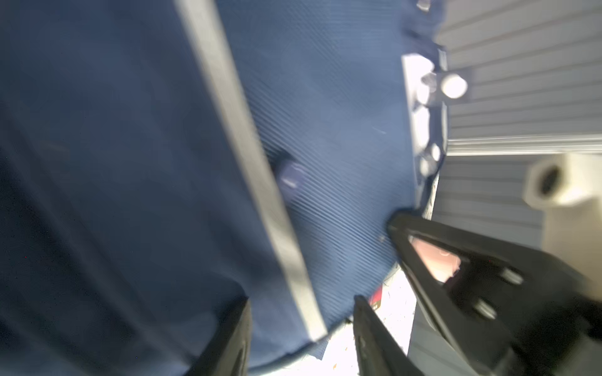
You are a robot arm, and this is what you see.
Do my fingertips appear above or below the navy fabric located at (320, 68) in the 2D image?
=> below
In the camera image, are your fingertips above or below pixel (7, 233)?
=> below
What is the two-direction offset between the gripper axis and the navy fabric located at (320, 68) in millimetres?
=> right 8mm and up 89mm
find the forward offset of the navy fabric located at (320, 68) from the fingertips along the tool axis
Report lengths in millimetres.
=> 25mm
